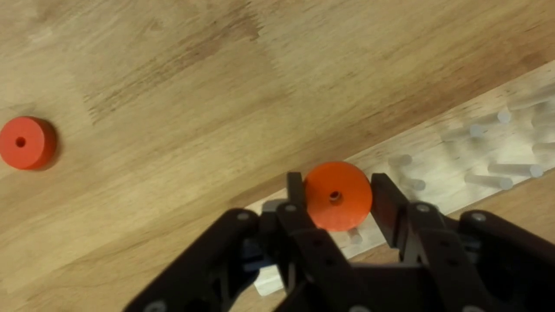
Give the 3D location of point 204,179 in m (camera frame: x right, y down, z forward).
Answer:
(-0.049, 0.015, 0.211)

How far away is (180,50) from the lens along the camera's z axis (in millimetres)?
216

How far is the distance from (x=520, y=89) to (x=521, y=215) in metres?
0.073

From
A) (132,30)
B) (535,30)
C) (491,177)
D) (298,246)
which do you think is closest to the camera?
(298,246)

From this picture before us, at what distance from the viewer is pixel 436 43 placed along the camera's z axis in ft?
0.647

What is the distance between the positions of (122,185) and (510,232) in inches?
8.45

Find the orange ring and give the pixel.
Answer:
(340,214)

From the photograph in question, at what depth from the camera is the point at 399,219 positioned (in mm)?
133

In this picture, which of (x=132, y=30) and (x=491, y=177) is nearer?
(x=491, y=177)

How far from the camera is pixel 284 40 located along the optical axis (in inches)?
8.21

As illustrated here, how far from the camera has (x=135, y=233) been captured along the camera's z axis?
0.214m

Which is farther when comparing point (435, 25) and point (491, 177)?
point (435, 25)

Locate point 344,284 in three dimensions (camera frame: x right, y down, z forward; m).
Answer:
(0.016, 0.031, 0.077)

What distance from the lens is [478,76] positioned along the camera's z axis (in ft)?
0.635

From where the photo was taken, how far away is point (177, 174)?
21.3cm

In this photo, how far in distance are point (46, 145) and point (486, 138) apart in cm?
27.8

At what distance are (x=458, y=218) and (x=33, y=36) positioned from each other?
31.1cm

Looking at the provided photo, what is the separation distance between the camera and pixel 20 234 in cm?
22.4
